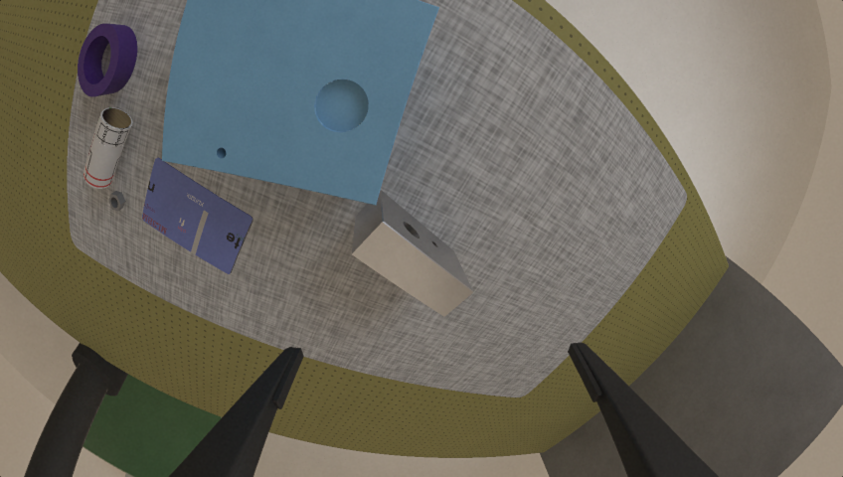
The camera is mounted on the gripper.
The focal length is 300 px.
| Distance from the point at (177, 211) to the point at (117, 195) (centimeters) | 5.8 |
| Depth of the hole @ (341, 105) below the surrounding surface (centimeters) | 0.3 |
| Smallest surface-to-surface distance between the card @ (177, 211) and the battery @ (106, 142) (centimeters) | 2.8 |
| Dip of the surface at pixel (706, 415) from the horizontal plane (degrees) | 90 |
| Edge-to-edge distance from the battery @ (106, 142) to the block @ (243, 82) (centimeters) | 6.1 |
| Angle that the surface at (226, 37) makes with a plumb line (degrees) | 90 |
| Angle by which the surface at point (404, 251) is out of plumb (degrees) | 90 |
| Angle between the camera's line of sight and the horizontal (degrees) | 60 |
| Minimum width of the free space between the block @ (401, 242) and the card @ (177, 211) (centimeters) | 6.8 |
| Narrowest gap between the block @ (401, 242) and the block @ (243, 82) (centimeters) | 1.0 |
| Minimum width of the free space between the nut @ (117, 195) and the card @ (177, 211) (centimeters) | 2.0 |
